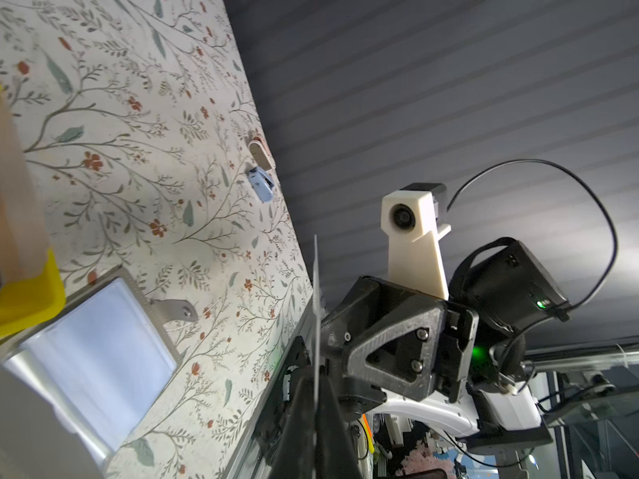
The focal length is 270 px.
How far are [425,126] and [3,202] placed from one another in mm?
624

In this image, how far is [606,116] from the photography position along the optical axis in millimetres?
512

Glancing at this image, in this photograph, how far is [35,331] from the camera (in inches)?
6.57

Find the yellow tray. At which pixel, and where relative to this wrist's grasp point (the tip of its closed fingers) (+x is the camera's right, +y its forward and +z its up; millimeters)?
(12, 315), offset (-156, 41, 14)

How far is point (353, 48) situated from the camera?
569mm

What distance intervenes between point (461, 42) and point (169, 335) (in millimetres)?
670

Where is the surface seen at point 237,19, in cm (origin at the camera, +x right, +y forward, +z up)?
(-18.4, 59.9, 46.0)

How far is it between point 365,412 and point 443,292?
0.249 m

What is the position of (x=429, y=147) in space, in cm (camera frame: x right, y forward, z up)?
(23.5, 58.6, 18.4)

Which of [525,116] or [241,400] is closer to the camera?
[241,400]

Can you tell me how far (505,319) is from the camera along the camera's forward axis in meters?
0.238

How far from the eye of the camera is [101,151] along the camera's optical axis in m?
0.234

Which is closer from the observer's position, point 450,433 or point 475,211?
point 450,433

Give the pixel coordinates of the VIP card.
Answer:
(316, 290)

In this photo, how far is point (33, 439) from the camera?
0.155 meters

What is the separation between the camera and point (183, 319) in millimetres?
256

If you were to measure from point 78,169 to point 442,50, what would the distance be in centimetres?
62.2

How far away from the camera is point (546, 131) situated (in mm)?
536

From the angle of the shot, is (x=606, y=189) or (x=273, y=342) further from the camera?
(x=606, y=189)
